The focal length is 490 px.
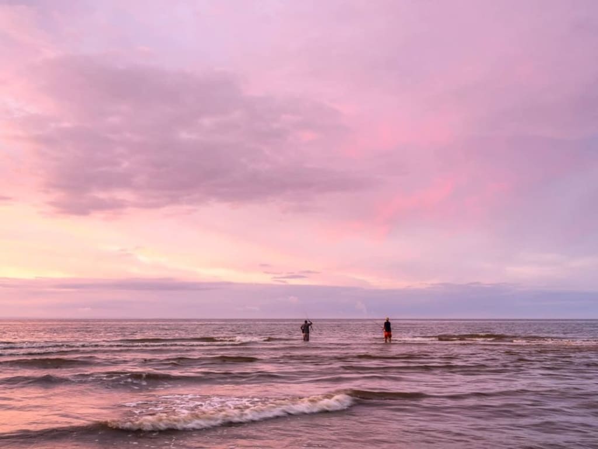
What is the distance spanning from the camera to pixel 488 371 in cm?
2345

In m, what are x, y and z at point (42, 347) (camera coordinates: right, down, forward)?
(-21.60, 10.37, 40.97)

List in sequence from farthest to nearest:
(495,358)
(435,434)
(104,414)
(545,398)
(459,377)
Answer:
(495,358), (459,377), (545,398), (104,414), (435,434)

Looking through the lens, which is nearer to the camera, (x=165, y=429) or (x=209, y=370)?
(x=165, y=429)

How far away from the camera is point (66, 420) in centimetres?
1212

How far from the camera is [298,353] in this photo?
34.9m

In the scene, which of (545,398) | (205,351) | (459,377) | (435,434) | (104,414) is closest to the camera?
(435,434)

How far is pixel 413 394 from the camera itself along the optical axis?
53.3ft

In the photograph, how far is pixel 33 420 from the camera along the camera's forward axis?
1220cm

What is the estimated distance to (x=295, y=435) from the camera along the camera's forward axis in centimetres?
1063

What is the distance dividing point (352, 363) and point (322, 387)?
9.37 metres

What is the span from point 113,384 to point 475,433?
13.9m

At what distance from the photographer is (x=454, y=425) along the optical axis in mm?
11586

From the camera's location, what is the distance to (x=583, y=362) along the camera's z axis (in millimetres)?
27672

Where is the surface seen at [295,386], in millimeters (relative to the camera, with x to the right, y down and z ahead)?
(-143, 6093, 18328)

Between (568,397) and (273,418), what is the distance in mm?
10078

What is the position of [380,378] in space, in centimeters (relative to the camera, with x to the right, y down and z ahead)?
(345, 651, 2056)

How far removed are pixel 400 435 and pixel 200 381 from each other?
37.4ft

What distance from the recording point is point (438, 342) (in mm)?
48344

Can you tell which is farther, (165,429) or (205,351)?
(205,351)

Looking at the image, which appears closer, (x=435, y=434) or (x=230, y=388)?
(x=435, y=434)

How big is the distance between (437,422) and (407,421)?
2.36 ft

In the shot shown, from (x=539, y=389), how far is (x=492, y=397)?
2.94 meters
